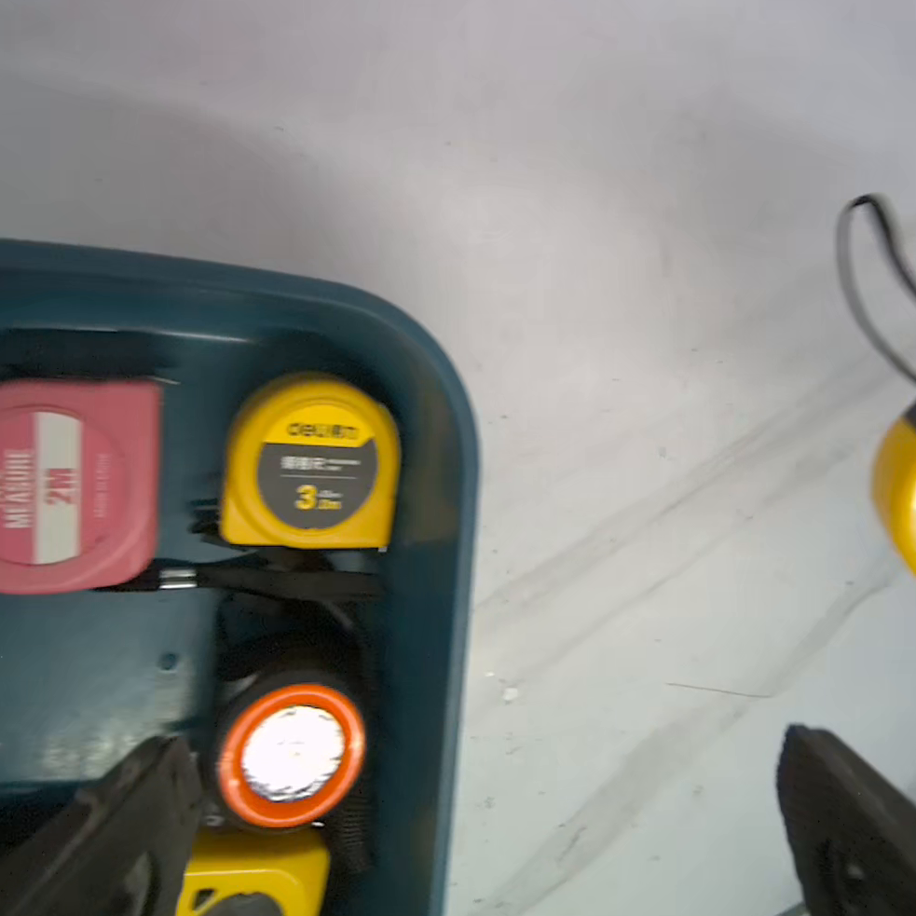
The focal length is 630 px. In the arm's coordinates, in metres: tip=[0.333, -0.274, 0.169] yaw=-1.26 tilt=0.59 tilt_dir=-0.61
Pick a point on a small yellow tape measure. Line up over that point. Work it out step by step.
Small yellow tape measure: pixel (310, 441)
Going straight down, the gripper lands at: (286, 527)
Error right in the picture ≈ 0.008 m
Error up in the picture ≈ 0.026 m
Picture right, in the arm's axes = (cos(yaw), sin(yaw)) = (cos(-1.26), sin(-1.26)) = (0.306, -0.952)
Picture up, in the arm's axes = (-sin(yaw), cos(yaw)) = (0.952, 0.306)
Move = error right · picture right + error up · picture up = 0.008 · (0.306, -0.952) + 0.026 · (0.952, 0.306) = (0.027, 0.000) m
Target = tip + move = (0.333, -0.274) + (0.027, 0.000) = (0.360, -0.274) m
Distance to move = √(0.027² + 0.000²) = 0.027 m
Lined up before moving (within 0.02 m)? 0.027 ≥ 0.02, so no
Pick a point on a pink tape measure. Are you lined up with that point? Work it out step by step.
Pink tape measure: pixel (37, 460)
Going straight down, the gripper lands at: (286, 527)
Error right in the picture ≈ -0.065 m
Error up in the picture ≈ 0.026 m
Picture right, in the arm's axes = (cos(yaw), sin(yaw)) = (cos(-1.26), sin(-1.26)) = (0.306, -0.952)
Picture up, in the arm's axes = (-sin(yaw), cos(yaw)) = (0.952, 0.306)
Move = error right · picture right + error up · picture up = -0.065 · (0.306, -0.952) + 0.026 · (0.952, 0.306) = (0.005, 0.070) m
Target = tip + move = (0.333, -0.274) + (0.005, 0.070) = (0.338, -0.204) m
Distance to move = √(0.005² + 0.070²) = 0.070 m
Lined up (within 0.02 m)? 0.070 ≥ 0.02, so no
